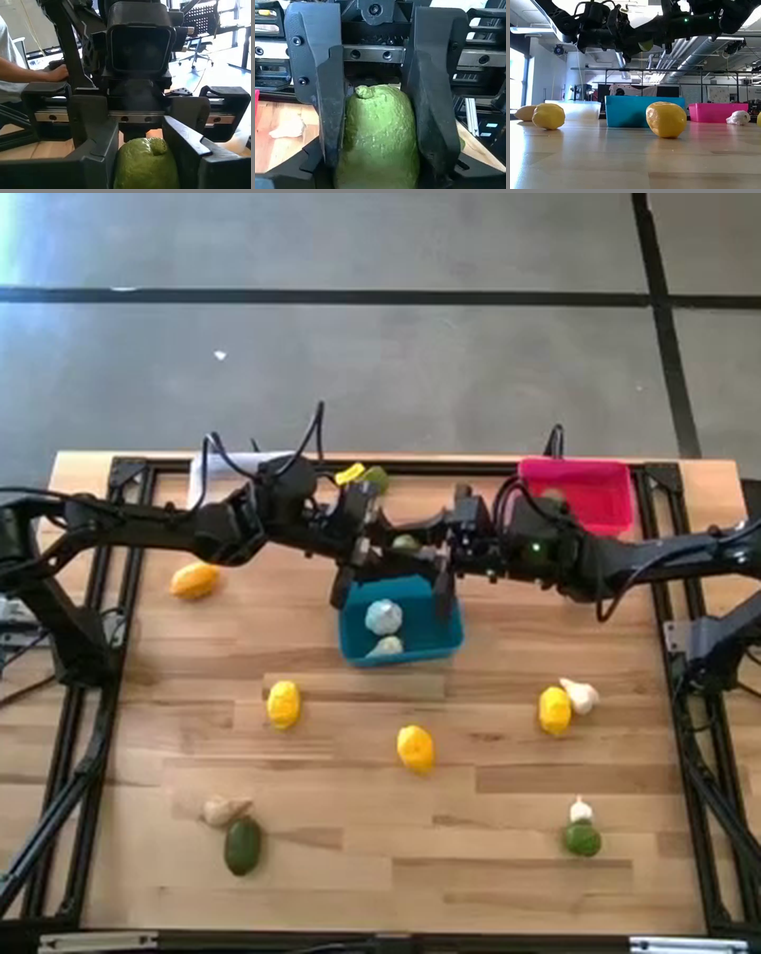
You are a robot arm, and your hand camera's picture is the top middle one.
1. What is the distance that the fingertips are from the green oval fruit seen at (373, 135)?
About 3.3 centimetres from the green oval fruit seen at (373, 135).
